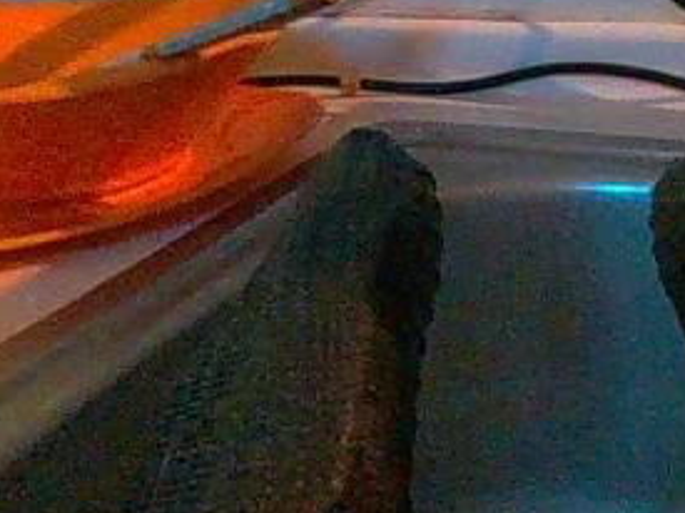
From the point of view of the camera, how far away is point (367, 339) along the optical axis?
0.235 ft

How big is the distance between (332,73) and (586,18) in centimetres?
13.4

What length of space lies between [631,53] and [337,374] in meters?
0.40

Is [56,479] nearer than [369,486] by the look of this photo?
No

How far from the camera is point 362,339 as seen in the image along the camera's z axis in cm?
7.1

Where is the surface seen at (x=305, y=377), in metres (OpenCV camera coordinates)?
(-0.002, 0.008, 0.068)

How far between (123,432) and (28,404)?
0.03m

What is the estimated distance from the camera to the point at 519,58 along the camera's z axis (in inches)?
18.17

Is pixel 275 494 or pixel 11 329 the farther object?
pixel 11 329

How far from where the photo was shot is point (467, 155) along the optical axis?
0.41m

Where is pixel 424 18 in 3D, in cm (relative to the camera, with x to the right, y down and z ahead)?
(4.0, -11.7, 48.8)

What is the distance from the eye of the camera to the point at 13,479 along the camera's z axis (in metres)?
0.26

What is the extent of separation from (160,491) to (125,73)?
293mm

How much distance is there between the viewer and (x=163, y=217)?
371 mm

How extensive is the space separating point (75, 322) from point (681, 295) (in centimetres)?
23.8

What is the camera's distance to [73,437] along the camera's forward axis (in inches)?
10.74

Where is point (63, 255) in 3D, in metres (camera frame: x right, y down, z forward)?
(-0.092, -0.001, 0.352)

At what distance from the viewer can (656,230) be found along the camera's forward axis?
0.339 ft

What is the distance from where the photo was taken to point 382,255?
3.26 inches

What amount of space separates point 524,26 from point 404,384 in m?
0.41

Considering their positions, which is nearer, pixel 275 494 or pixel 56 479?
pixel 275 494
